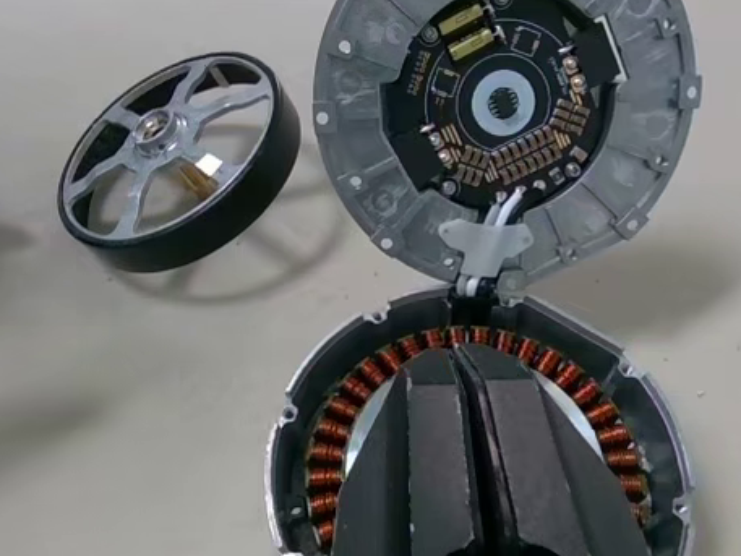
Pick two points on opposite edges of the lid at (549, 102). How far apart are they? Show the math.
True size ≈ 9.3 cm
Opposite edges: (315, 102), (698, 102)
Size in the image = 698 − 315 = 383 px
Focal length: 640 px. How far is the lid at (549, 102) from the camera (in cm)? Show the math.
Distance = focal length × true size ÷ size in the image = 640 × 9.3 ÷ 383 = 15.5 cm
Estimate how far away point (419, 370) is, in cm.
8.6
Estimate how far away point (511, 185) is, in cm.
16.2
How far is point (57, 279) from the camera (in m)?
0.225
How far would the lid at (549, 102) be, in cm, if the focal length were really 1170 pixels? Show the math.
Distance = focal length × true size ÷ size in the image = 1170 × 9.3 ÷ 383 = 28.4 cm
